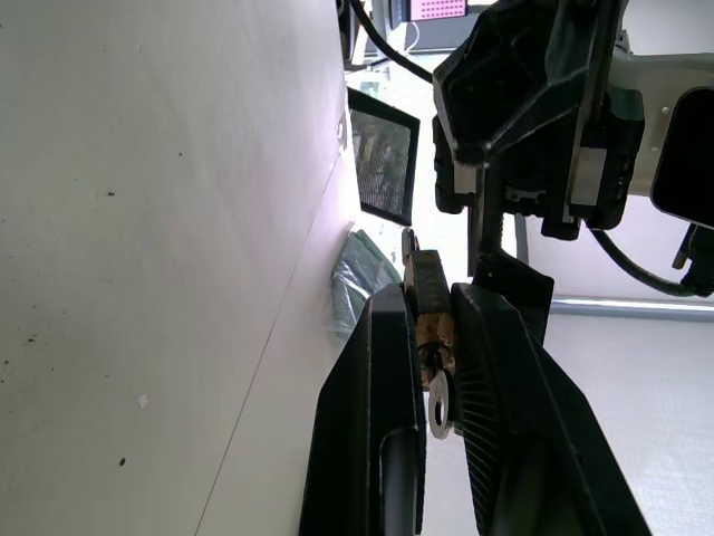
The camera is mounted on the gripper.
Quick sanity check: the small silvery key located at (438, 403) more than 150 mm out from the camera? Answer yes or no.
No.
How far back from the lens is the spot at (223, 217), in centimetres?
30.1 cm.
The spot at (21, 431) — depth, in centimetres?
15.0 cm.
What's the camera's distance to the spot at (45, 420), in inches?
6.3 in.
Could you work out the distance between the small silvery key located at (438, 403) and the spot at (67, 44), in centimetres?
18.9 cm.
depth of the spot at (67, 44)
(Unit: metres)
0.169 m.
